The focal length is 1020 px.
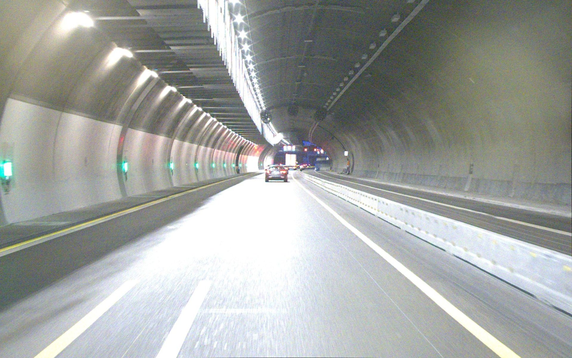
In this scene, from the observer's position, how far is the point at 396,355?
8037mm

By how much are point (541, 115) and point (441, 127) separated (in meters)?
24.6

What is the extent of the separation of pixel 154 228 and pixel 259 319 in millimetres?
13375

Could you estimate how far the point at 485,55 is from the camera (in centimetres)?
4104

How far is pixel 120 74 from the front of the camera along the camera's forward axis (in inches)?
1348

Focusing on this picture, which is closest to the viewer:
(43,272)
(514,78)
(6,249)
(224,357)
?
(224,357)

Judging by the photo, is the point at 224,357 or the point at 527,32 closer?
the point at 224,357

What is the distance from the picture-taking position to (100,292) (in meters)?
11.9

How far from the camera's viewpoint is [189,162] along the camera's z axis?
232 ft

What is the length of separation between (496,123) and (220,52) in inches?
716

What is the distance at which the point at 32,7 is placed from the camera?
21122mm

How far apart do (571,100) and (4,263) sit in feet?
81.5

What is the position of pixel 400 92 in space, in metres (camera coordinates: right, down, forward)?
(7.77, -5.46, 68.13)

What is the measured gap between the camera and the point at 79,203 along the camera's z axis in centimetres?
3151

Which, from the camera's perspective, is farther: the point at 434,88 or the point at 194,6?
the point at 434,88

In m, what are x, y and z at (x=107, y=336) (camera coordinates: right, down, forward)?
(-1.53, 1.38, 8.83)

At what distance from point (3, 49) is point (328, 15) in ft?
86.5

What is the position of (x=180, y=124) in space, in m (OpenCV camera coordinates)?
(-6.05, -2.92, 59.51)

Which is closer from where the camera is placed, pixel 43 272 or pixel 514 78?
pixel 43 272

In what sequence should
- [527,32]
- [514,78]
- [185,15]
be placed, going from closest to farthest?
[185,15]
[527,32]
[514,78]

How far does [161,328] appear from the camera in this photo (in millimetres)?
9309

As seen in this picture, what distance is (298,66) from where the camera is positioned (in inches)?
2770

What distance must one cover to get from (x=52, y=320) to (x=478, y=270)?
22.8 feet
